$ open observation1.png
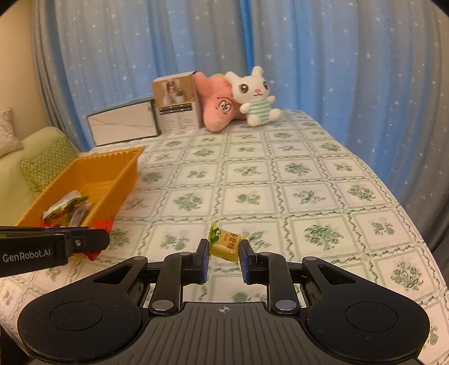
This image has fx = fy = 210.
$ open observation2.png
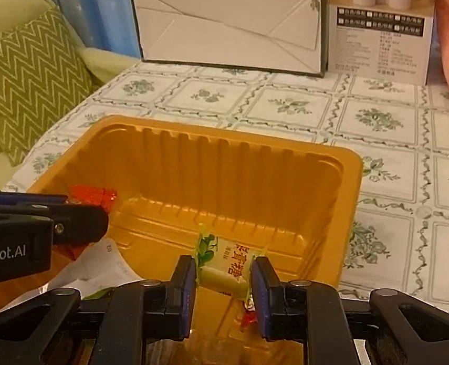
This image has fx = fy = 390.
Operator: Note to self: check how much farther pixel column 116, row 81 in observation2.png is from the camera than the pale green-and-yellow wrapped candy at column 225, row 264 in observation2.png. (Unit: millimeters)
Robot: 378 mm
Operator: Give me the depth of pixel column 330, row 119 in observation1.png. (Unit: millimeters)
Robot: 774 mm
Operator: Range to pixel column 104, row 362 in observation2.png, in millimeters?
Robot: 62 mm
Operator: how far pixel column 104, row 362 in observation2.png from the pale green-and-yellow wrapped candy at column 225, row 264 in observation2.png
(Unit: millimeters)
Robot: 91 mm
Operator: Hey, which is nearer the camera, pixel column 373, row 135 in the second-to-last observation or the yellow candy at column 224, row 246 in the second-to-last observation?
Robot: the yellow candy at column 224, row 246 in the second-to-last observation
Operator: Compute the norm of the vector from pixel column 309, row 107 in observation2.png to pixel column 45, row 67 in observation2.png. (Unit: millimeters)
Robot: 911 mm
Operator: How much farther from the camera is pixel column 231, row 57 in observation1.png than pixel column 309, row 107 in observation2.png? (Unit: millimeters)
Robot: 245 mm
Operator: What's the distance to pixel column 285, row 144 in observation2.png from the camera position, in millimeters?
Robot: 272 mm
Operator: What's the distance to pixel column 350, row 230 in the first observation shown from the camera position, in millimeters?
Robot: 253 mm
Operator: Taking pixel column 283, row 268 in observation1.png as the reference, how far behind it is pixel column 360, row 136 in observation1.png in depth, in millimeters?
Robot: 661 mm
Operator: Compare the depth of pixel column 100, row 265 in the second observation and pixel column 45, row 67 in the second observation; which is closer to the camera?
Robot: pixel column 100, row 265 in the second observation
